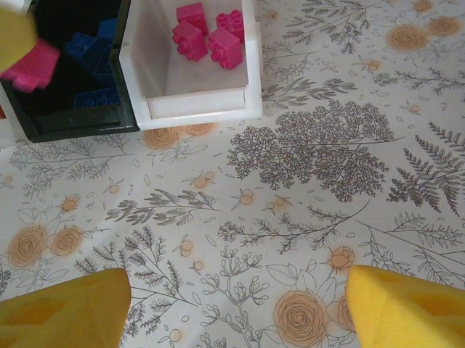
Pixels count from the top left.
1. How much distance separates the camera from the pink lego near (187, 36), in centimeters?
Depth: 31 cm.
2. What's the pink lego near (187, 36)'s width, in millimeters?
Approximately 30 mm.
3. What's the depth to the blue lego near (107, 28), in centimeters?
Looks like 34 cm.
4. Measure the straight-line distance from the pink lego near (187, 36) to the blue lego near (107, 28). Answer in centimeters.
They're about 11 cm apart.
